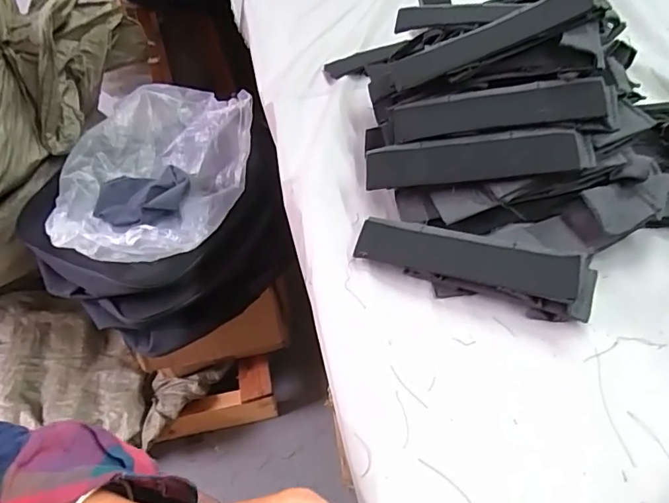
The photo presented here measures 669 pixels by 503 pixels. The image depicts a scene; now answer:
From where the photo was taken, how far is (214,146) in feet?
3.119

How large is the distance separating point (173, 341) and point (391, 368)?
59.6 centimetres

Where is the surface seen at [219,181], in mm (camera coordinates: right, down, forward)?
(-217, -133, 957)

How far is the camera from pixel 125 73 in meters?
1.820

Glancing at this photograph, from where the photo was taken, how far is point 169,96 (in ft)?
3.358

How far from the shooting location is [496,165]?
17.79 inches

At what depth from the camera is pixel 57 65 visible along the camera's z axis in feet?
3.390

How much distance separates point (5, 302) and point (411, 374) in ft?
4.314

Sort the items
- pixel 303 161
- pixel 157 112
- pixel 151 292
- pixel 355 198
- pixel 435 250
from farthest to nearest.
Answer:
pixel 157 112, pixel 151 292, pixel 303 161, pixel 355 198, pixel 435 250

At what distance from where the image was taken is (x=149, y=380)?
111.9 cm

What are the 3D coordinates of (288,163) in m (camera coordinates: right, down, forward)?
(-0.053, -0.101, 0.578)

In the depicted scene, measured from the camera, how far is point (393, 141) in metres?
0.490

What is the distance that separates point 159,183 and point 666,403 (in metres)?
0.839

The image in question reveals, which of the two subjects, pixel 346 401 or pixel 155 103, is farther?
pixel 155 103

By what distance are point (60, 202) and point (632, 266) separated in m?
0.879

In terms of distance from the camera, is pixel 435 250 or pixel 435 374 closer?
pixel 435 374

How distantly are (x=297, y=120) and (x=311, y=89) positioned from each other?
83mm

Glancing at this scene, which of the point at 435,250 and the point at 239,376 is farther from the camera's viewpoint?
the point at 239,376

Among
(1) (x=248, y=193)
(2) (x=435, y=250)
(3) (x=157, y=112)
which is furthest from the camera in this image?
(3) (x=157, y=112)

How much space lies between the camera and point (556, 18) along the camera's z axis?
0.458 meters

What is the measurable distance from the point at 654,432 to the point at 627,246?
178 millimetres

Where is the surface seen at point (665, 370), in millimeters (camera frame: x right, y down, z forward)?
(242, 87, 370)

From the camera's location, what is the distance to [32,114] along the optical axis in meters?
1.047
